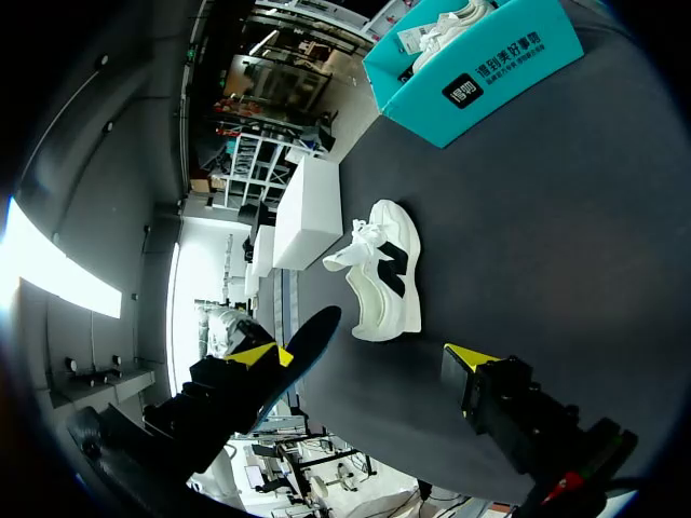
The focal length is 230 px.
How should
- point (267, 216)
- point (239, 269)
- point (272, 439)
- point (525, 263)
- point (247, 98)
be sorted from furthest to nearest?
point (239, 269) → point (267, 216) → point (247, 98) → point (272, 439) → point (525, 263)

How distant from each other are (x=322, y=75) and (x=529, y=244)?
5549mm

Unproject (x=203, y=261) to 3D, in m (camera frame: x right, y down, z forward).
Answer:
(-3.358, -0.081, 3.979)

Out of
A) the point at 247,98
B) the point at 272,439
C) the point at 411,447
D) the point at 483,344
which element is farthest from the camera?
the point at 247,98

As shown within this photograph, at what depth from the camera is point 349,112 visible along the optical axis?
276.1 cm

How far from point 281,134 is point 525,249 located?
3589mm

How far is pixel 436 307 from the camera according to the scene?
38.1 cm

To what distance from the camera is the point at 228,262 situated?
3.68 meters

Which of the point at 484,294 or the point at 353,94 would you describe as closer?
the point at 484,294

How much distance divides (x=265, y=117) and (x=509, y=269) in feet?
11.90

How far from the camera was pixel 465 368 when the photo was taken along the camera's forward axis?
7.8cm

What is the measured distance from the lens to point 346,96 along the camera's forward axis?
2.97m

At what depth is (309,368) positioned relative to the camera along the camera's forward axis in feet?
0.96

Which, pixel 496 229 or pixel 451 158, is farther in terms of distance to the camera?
pixel 451 158

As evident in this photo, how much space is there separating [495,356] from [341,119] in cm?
362.4

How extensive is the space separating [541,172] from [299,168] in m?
0.73

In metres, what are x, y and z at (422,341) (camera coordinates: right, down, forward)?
(0.114, 0.142, 0.397)

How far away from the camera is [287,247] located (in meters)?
0.74

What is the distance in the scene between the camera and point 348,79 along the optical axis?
3.04m

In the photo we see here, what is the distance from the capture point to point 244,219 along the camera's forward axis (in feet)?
14.34

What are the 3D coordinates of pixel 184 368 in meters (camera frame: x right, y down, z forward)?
(-3.582, 2.081, 3.175)

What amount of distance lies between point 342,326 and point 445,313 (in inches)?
14.38
